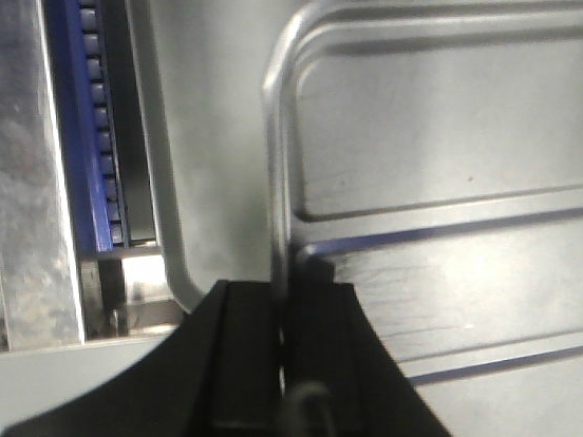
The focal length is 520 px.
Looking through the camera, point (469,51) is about 14.0 cm away.
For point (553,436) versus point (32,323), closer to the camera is point (553,436).
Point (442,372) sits 16.4 cm from the camera.
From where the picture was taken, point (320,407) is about 7.7 cm away.
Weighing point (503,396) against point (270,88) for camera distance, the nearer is point (270,88).
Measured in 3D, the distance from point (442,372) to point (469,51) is 9.5 cm.
